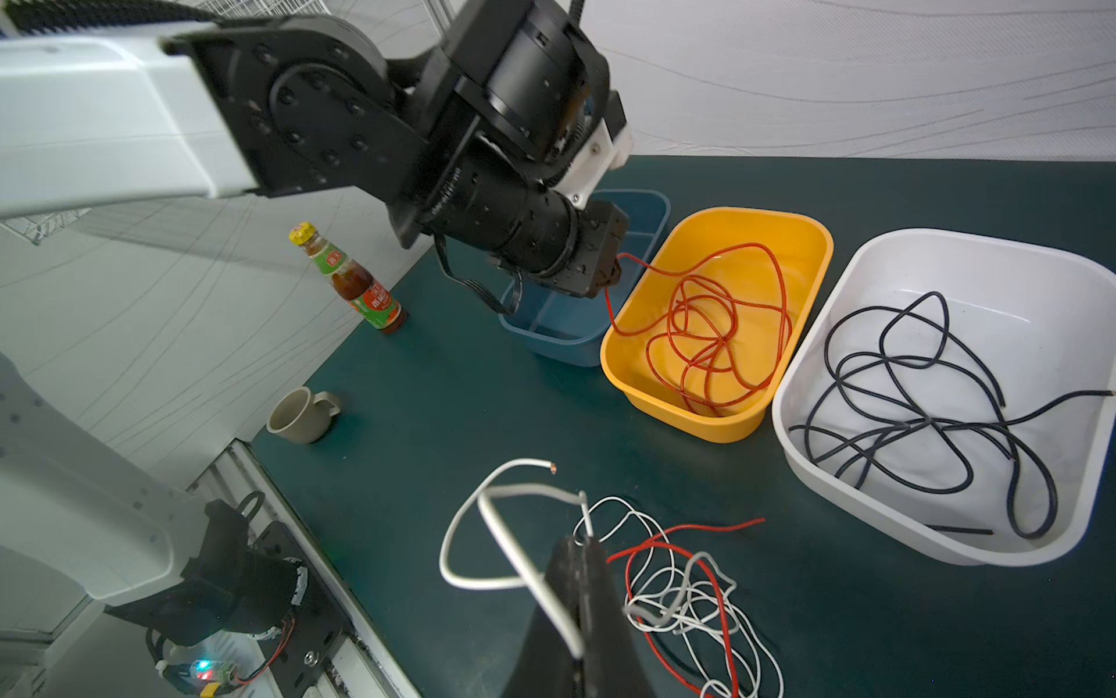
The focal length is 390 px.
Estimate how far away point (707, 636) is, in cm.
29.1
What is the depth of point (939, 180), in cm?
46.7
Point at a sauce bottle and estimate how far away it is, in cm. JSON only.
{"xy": [354, 284], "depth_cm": 57.8}
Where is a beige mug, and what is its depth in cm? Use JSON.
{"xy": [300, 420], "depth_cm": 52.5}
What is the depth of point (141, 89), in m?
0.146
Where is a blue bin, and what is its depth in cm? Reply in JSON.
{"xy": [560, 323], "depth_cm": 53.2}
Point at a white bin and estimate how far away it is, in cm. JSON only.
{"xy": [1029, 299], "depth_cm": 32.6}
